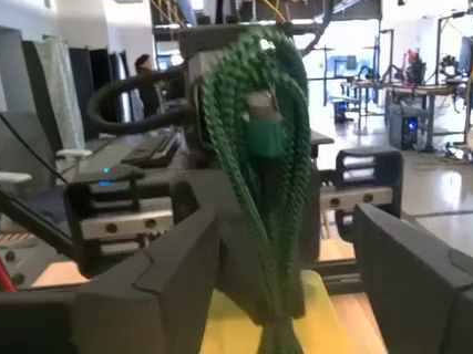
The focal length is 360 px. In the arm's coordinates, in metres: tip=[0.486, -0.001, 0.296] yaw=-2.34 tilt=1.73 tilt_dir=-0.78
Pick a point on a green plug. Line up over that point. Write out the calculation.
Green plug: at (264, 132)
Going straight down, the gripper lands at: (289, 218)
Offset right in the image ≈ -0.006 m
Offset up in the image ≈ -0.006 m (measured parallel to the ground, though from here the point appears above the landing spot)
Image right, in the arm's axes = (cos(yaw), sin(yaw)) = (cos(-2.34), sin(-2.34)) = (-0.696, -0.718)
Image up, in the arm's axes = (-sin(yaw), cos(yaw)) = (0.718, -0.696)
Move = offset right × image right + offset up × image up = -0.006 × (-0.696, -0.718) + (-0.006) × (0.718, -0.696) = (0.000, 0.008) m
New position = tip + move = (0.486, -0.001) + (0.000, 0.008) = (0.486, 0.007) m
Length of the move = √(0.000² + 0.008²) = 0.008 m
Lined up already (within 0.02 m)? 0.008 < 0.02, so yes
